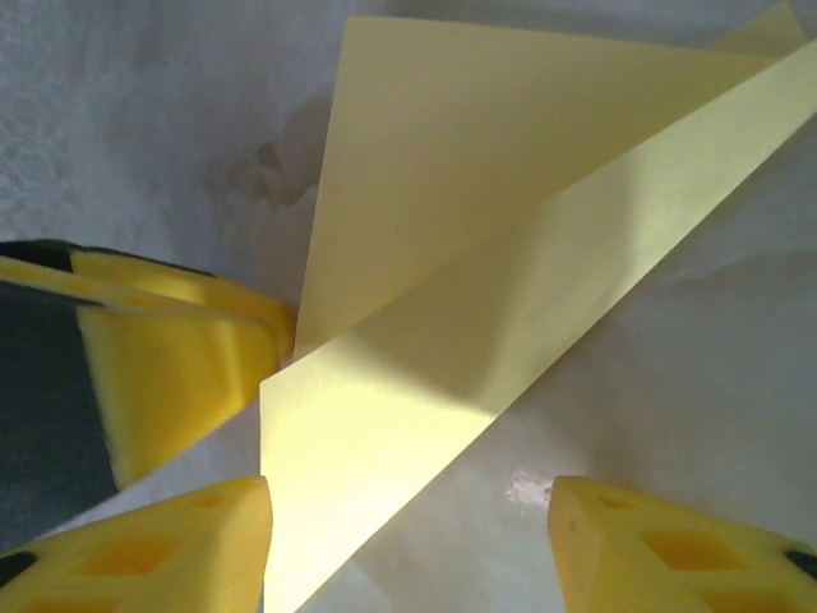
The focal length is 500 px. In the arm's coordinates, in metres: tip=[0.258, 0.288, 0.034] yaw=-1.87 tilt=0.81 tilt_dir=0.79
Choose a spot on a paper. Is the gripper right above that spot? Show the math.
Paper: pixel (432, 171)
Spot straight below the gripper: (487, 461)
Gap right in the picture ≈ -0.013 m
Gap up in the picture ≈ 0.064 m
Picture right, in the arm's axes = (cos(yaw), sin(yaw)) = (cos(-1.87), sin(-1.87)) = (-0.295, -0.956)
Picture up, in the arm's axes = (-sin(yaw), cos(yaw)) = (0.956, -0.295)
Move = gap right × picture right + gap up × picture up = -0.013 × (-0.295, -0.956) + 0.064 × (0.956, -0.295) = (0.065, -0.006) m
New position = tip + move = (0.258, 0.288) + (0.065, -0.006) = (0.323, 0.282) m
Distance to move = √(0.065² + (-0.006)²) = 0.065 m
Lined up (within 0.02 m)? 0.065 ≥ 0.02, so no
